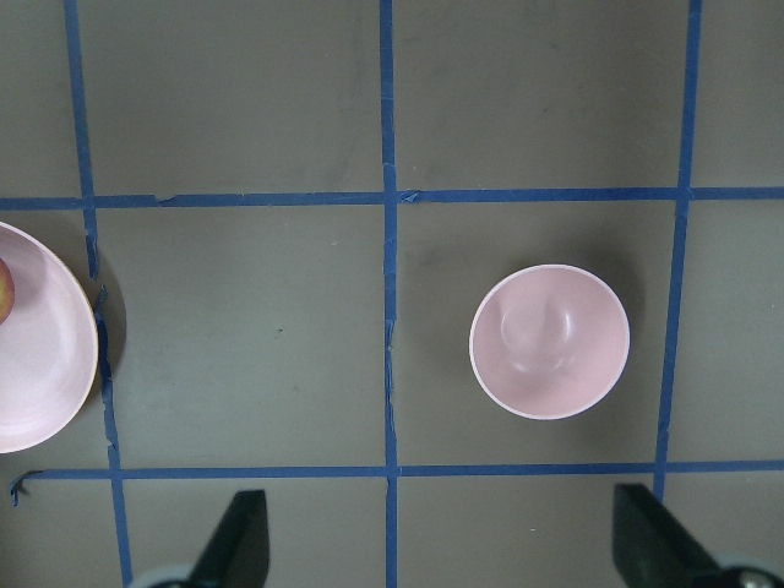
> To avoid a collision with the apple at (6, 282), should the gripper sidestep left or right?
Right.
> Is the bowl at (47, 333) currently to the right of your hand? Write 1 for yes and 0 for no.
0
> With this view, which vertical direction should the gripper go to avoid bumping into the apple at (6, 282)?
Down.
